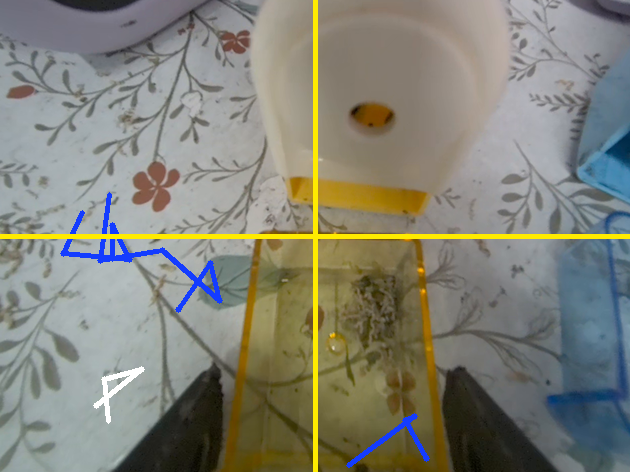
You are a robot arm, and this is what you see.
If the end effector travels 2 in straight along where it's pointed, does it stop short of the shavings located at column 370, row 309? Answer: No.
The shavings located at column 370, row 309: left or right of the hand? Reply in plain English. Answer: Right, no doubt.
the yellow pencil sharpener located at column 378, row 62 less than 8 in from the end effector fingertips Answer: Yes.
